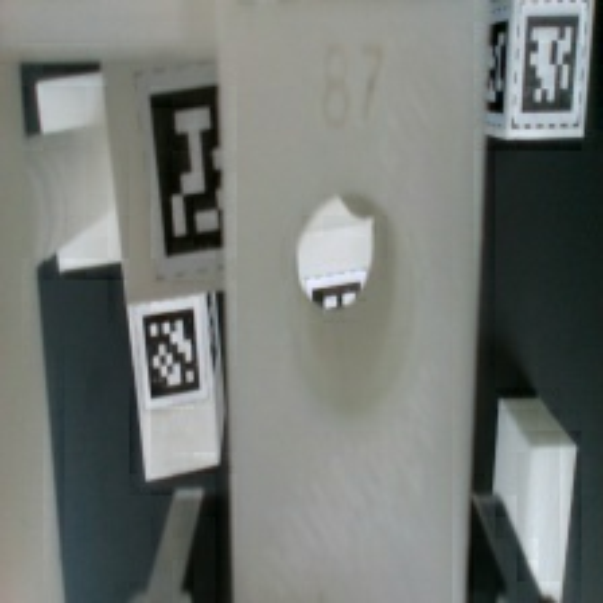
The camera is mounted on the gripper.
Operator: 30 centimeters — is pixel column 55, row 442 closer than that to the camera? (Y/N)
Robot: Y
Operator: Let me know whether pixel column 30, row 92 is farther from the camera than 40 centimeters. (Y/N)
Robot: N
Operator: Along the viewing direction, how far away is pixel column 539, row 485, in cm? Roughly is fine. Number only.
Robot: 19
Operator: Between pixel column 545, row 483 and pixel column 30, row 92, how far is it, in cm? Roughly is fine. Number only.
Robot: 24
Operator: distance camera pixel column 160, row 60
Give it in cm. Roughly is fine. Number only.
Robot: 8
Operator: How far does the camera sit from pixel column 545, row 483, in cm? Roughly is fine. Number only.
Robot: 19
